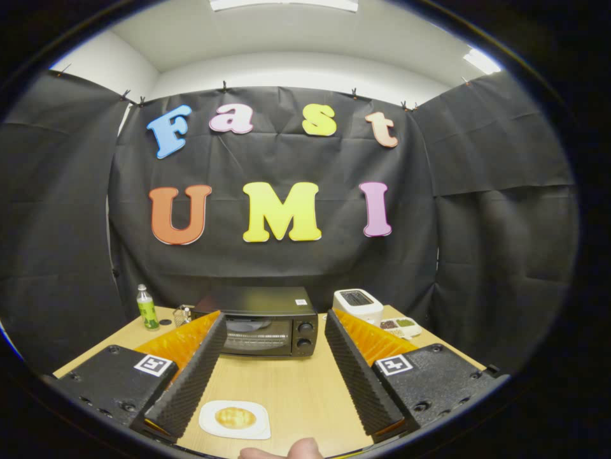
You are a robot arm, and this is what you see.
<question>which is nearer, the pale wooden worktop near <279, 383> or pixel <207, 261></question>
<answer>pale wooden worktop near <279, 383></answer>
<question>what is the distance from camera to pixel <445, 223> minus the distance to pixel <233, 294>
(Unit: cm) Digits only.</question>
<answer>41.9</answer>
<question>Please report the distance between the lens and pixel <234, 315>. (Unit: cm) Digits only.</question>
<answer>43.1</answer>
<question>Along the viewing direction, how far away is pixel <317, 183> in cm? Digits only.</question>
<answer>97.6</answer>
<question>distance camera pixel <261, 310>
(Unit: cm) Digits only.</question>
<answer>46.5</answer>
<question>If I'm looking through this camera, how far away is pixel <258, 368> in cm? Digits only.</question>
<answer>42.3</answer>
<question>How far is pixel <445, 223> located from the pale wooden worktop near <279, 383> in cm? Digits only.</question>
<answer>114.1</answer>
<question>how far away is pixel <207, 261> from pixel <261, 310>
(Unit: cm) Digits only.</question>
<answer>46.4</answer>
